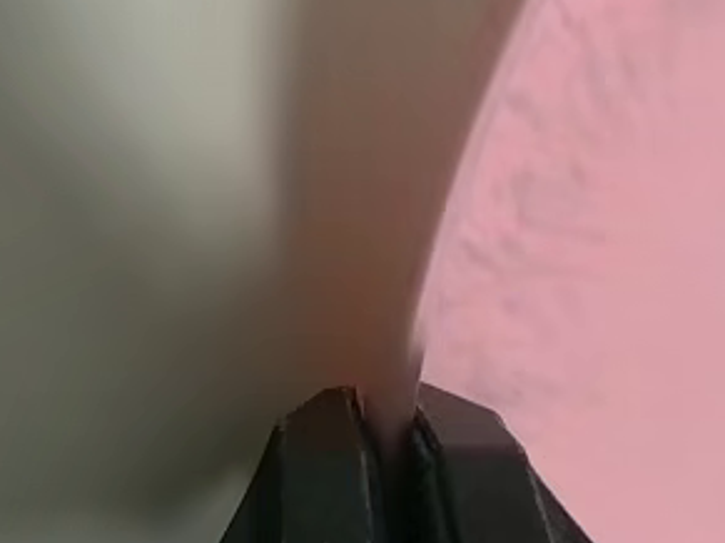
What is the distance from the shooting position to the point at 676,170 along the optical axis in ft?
0.422

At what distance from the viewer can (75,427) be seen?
81 mm

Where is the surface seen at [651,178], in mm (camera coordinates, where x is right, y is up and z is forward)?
(35, 11, 126)

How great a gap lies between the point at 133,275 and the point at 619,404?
7.3cm

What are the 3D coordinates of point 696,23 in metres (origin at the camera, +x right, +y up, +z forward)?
(0.040, 0.030, 0.126)

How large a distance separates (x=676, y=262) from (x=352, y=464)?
7.1 cm

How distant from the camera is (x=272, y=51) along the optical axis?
0.097 meters

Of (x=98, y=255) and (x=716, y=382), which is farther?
(x=716, y=382)

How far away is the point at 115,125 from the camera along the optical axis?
0.084m

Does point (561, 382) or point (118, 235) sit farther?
point (561, 382)

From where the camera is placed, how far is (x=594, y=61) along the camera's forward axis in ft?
0.377

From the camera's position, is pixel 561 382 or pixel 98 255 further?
pixel 561 382

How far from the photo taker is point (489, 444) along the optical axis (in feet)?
0.267

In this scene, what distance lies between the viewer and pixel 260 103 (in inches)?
3.77

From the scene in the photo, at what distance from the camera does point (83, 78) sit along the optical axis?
82 millimetres

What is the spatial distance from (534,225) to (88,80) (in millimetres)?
54

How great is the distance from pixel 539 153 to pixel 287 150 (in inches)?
1.20

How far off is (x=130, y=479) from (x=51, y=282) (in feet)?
0.062

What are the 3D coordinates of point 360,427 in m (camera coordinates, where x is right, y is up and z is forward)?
(0.000, -0.013, 0.084)

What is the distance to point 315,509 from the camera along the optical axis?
72 millimetres

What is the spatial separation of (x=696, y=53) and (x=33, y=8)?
8.3 cm
